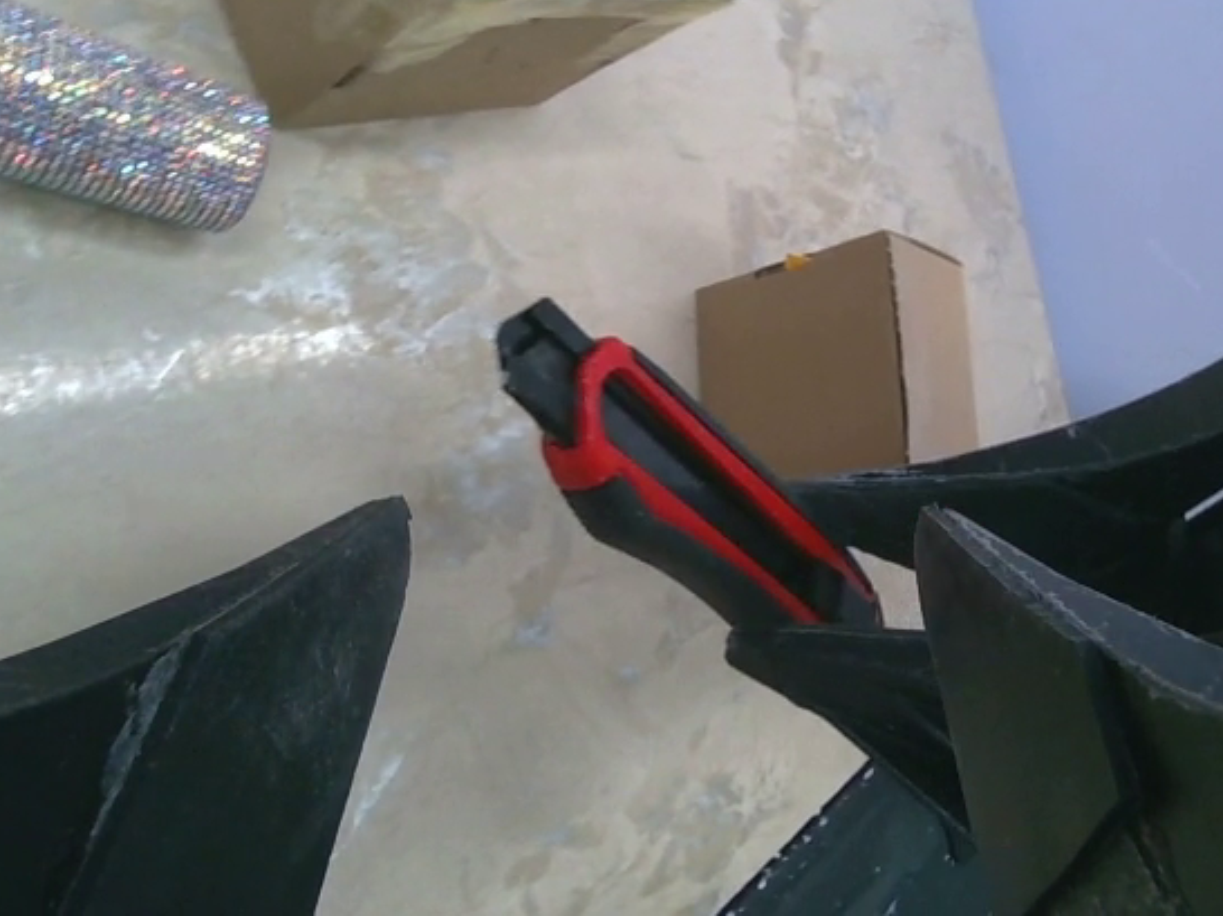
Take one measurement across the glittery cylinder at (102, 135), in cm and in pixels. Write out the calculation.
Real span ~ 3.7 cm
Edge pixels: (82, 197), (131, 50)
Span in the image = sqrt((131 - 82)**2 + (197 - 50)**2) = 155 px
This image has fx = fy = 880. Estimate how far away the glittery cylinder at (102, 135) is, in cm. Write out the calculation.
Depth = focal length * real span / span in the image = 880 * 3.7 / 155 = 21.0 cm
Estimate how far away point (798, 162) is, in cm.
47.9
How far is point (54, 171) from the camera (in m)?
0.20
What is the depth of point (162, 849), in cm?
8.1
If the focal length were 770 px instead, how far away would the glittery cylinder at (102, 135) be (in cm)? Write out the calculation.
Depth = focal length * real span / span in the image = 770 * 3.7 / 155 = 18.4 cm
